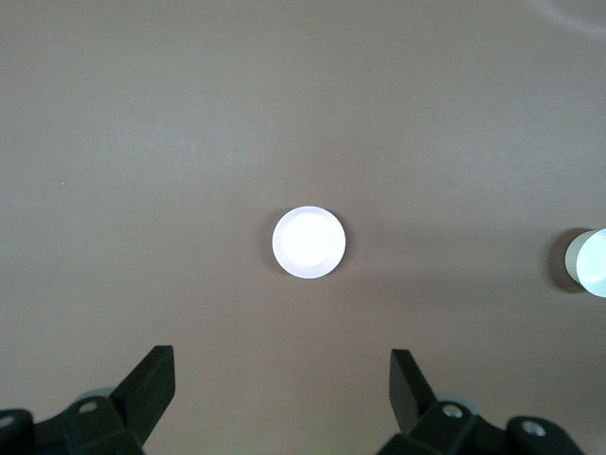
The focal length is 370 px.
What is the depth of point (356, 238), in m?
0.644
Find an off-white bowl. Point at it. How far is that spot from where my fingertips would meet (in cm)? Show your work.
Where the fingertips would meet: pixel (282, 370), depth ≈ 16.4 cm
Off-white bowl: pixel (589, 263), depth ≈ 60.5 cm
Forward = object depth - fingertip depth = 60.5 - 16.4 = 44.1 cm
Right of the fingertips ≈ 48.2 cm
Down from the fingertips ≈ -1.0 cm
Straight-line distance = sqrt(forward^2 + right^2 + down^2) = sqrt(44.1^2 + 48.2^2 + (-1.0)^2) = 65.3 cm
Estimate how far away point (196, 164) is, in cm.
62.8
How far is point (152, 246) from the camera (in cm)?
64.5
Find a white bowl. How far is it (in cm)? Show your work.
Location: (309, 242)
Opposite edges: (272, 242), (346, 242)
Size in pixels = 346 - 272 = 74 px
Real size ≈ 12.4 cm
Distance = focal length * real size / size in pixels = 370 * 12.4 / 74 = 62.0 cm
